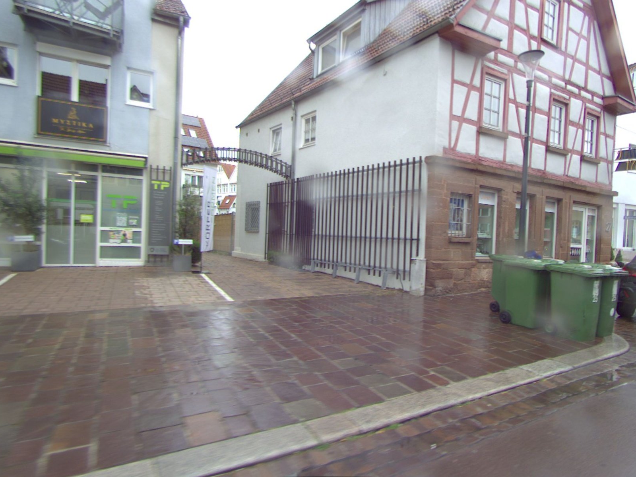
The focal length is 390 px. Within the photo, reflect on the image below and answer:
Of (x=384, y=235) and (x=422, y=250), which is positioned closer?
(x=422, y=250)

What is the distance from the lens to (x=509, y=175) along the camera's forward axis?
406 inches

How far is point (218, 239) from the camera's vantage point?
66.1 ft

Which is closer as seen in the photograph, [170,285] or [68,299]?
[68,299]

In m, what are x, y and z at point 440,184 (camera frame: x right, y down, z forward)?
(2.85, -1.20, 9.02)

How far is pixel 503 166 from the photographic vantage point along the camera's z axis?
10127 millimetres

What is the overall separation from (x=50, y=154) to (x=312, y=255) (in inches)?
302

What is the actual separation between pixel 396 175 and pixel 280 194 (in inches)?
227

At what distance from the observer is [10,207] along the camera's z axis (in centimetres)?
994

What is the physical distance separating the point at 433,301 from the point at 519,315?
265 cm

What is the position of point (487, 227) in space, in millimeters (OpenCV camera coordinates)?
(4544, -269, 10331)

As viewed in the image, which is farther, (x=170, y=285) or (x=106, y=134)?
(x=106, y=134)

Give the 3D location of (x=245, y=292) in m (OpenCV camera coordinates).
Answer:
(-1.52, 1.10, 8.32)

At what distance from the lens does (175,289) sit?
841cm

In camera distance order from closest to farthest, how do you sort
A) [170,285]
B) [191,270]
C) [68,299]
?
[68,299], [170,285], [191,270]

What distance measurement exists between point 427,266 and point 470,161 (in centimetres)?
269

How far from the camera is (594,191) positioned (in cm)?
1266

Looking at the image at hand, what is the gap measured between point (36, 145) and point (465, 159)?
10988 millimetres

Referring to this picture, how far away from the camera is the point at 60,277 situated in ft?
29.5

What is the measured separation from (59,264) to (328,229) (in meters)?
7.58

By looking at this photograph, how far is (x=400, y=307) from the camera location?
30.7 ft

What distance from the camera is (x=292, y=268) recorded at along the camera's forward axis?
12.2 m

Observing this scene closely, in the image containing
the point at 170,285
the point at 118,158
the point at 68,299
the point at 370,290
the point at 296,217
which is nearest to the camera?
the point at 68,299
